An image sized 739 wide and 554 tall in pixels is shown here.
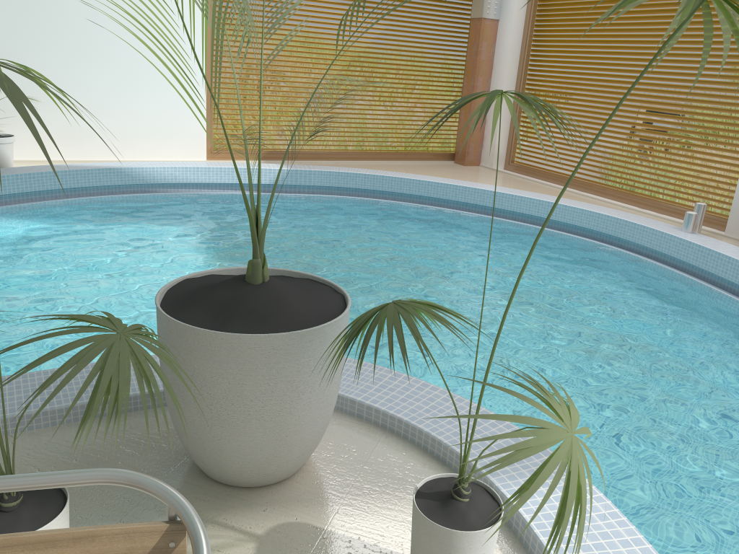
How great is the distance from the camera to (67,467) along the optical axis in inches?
89.3

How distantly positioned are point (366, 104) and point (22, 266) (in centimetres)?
619

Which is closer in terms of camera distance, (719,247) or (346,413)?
(346,413)

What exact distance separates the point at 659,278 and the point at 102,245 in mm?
5070

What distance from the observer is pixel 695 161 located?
13087mm

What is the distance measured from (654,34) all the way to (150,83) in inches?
245

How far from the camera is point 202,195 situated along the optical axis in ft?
25.7

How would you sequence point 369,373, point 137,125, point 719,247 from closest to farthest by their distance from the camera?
point 369,373, point 719,247, point 137,125

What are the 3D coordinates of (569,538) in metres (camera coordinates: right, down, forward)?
(0.41, 0.54, 1.31)

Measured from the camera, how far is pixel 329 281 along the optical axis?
2.42 meters

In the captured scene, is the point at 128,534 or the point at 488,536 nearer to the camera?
the point at 128,534

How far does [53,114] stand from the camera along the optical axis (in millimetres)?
7661

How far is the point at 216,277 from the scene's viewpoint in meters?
2.42

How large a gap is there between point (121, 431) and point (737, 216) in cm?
632

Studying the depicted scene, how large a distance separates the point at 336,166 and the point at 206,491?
24.1 ft

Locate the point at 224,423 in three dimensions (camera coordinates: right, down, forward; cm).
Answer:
(-46, 46, 202)

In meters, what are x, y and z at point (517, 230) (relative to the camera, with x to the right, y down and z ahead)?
(1.71, -0.54, 7.36)

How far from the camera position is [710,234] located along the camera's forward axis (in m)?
6.71

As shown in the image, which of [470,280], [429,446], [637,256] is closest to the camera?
[429,446]

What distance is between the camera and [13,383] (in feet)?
8.64

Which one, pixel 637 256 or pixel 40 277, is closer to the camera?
pixel 40 277

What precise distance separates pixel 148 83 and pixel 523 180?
17.2 ft

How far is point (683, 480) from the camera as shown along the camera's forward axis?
2.92 metres
